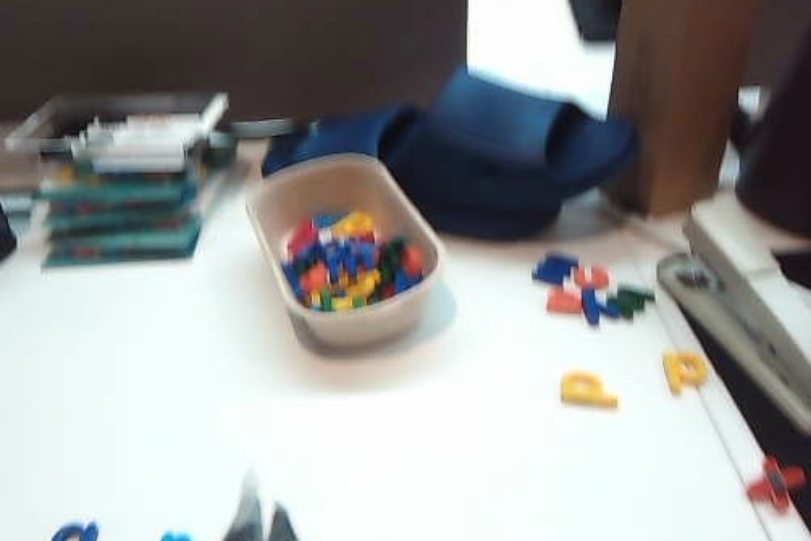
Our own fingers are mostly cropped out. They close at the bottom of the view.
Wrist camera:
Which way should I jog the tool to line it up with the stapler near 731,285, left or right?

right

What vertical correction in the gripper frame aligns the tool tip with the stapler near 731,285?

down 0.181 m

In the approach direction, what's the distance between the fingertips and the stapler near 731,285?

about 0.317 m

